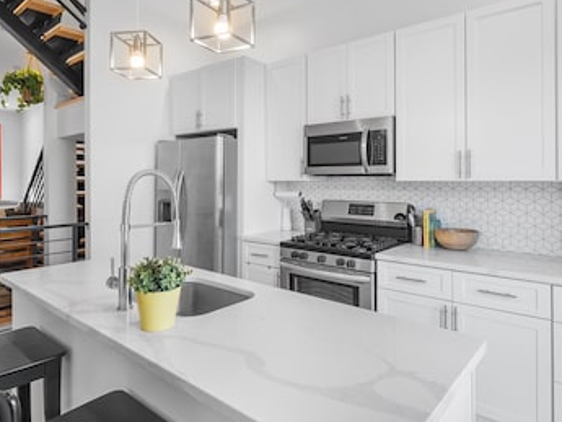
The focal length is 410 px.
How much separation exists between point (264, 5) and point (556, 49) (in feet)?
8.02

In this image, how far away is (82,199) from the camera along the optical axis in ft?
15.6

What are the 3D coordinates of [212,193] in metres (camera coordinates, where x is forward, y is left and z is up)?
(3.44, 0.57, 0.17)

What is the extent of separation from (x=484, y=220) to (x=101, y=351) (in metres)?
2.40

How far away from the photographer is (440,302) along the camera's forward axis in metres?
2.41

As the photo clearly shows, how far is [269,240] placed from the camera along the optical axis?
128 inches

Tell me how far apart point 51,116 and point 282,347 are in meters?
4.49

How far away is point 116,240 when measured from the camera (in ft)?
11.7

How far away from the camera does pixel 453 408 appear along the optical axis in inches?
45.8

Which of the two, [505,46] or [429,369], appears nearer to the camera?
[429,369]

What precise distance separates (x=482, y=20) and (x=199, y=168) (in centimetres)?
235

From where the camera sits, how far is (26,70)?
166 inches

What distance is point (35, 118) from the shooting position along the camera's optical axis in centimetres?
858

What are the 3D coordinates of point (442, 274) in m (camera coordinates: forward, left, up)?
(2.40, -0.92, -0.35)

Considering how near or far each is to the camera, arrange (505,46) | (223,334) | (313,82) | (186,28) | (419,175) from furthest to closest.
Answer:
(186,28) > (313,82) > (419,175) > (505,46) > (223,334)

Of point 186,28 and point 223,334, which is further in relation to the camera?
point 186,28

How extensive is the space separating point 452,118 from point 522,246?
0.93m

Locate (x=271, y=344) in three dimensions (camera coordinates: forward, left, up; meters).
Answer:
(1.25, 0.03, -0.38)

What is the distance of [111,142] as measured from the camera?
3.45m

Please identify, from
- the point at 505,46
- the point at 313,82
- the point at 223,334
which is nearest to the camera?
the point at 223,334

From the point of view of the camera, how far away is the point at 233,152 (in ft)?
11.3

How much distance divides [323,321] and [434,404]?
1.78 feet
